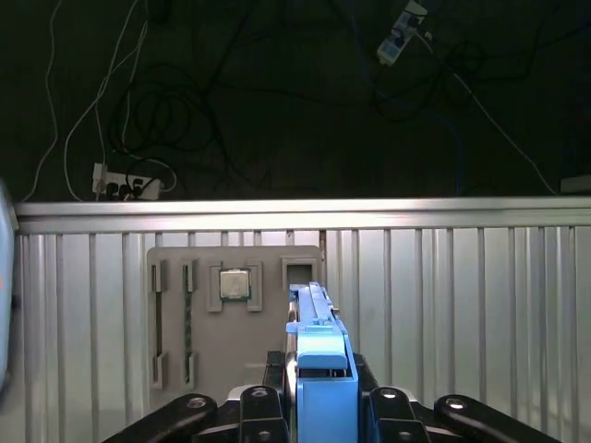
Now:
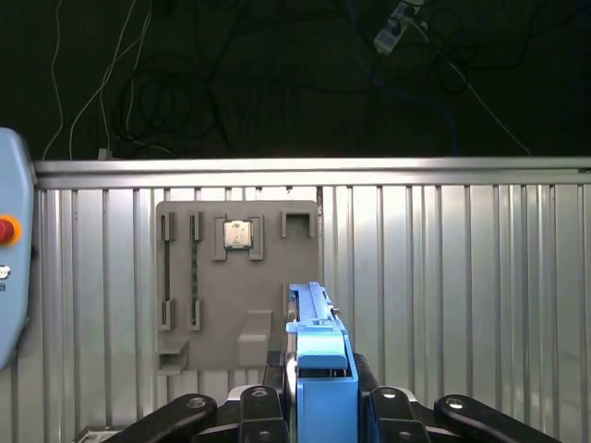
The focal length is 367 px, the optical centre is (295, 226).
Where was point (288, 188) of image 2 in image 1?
[289, 232]
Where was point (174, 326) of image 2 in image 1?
[167, 383]
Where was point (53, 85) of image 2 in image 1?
[47, 97]
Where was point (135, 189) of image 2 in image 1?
[124, 234]
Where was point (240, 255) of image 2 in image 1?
[237, 306]
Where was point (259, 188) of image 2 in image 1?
[258, 232]
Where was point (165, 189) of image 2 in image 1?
[157, 233]
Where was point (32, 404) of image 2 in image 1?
out of view
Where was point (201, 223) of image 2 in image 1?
[195, 272]
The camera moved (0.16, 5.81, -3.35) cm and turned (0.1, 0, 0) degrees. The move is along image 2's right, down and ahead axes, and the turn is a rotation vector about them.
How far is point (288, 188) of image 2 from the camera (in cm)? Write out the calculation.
In image 1: (289, 232)
Lens distortion: small
With the camera's turn undone = (289, 232) rotated by (-0.1, 0, 0) degrees = (289, 233)
Parallax in y = 233 − 188 = 45 px
Pixels from centre = 233 − 226 = 7 px
Depth = (focal length × move down − pixels from centre × move ahead) / parallax = (367 × 5.81 − 7 × (-3.35)) / 45 = (2132.27 − (-23.45)) / 45 = 2155.72 / 45 = 47.9 cm
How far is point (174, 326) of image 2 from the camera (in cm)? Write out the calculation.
In image 1: (167, 383)
Lens distortion: small
With the camera's turn undone = (167, 383) rotated by (-0.1, 0, 0) degrees = (167, 384)
Parallax in y = 384 − 326 = 58 px
Pixels from centre = 384 − 226 = 158 px
Depth = (focal length × move down − pixels from centre × move ahead) / parallax = (367 × 5.81 − 158 × (-3.35)) / 58 = (2132.27 − (-529.3)) / 58 = 2661.57 / 58 = 45.9 cm
